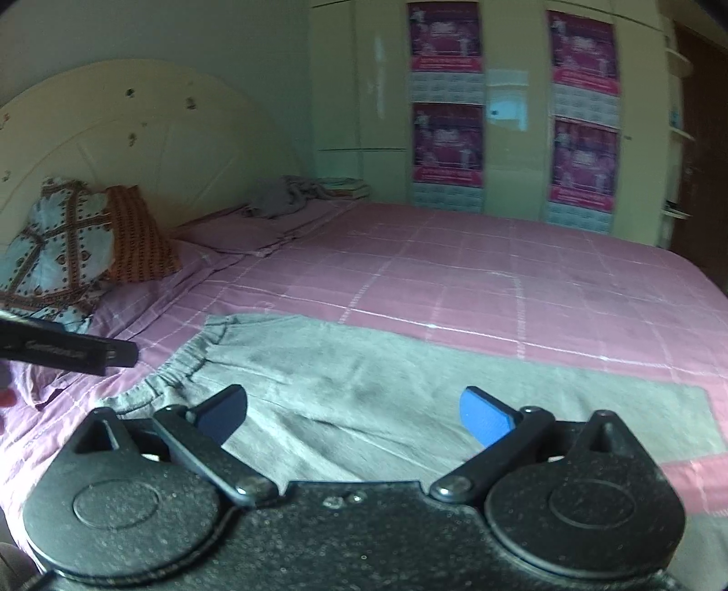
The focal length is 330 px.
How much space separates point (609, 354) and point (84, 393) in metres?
0.939

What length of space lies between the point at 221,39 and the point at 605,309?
169.1 centimetres

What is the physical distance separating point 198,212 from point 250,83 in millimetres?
694

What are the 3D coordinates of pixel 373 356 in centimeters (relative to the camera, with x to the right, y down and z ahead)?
(3.0, 7.3, 53.5)

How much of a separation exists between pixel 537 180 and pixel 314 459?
1.773 metres

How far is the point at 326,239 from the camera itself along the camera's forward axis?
1.076m

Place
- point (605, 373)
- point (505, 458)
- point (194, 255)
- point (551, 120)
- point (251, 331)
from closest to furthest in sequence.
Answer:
point (505, 458), point (605, 373), point (251, 331), point (194, 255), point (551, 120)

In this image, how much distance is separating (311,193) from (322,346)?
3.458ft

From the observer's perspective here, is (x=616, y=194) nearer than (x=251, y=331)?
No

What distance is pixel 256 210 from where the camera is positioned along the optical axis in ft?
4.282

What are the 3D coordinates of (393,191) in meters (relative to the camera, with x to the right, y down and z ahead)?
(0.231, -0.695, 1.907)

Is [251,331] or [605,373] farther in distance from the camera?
[251,331]

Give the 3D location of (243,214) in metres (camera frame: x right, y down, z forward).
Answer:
(-0.476, -0.411, 1.374)

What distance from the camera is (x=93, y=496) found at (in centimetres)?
4.2

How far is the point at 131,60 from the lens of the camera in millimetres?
731

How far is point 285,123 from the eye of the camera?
5.222 ft

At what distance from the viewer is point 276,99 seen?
1.485m

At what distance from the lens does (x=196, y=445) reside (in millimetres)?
70

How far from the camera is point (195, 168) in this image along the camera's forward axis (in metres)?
1.124

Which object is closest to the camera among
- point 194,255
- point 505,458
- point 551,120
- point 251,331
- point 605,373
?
point 505,458

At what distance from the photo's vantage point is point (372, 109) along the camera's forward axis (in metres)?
1.695

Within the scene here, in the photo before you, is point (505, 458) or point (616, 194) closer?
point (505, 458)

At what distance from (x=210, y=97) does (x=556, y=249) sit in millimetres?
1390
